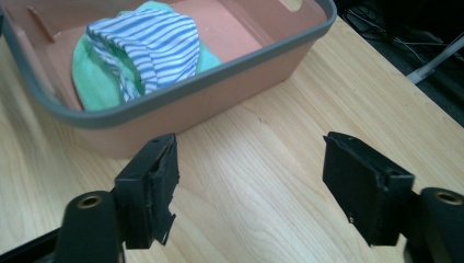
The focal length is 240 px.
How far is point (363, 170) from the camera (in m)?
0.072
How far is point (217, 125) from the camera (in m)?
0.253
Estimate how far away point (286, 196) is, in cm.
23.0
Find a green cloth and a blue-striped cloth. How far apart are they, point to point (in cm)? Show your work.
Green cloth: pixel (94, 78), depth ≈ 24.1 cm
Blue-striped cloth: pixel (155, 34), depth ≈ 25.1 cm
Gap in the image plane ≈ 7.7 cm
Depth gap = 25.1 − 24.1 = 1.0 cm
Total distance = √(gap in the image plane² + depth gap²) = √(7.7² + 1.0²) = 7.8 cm
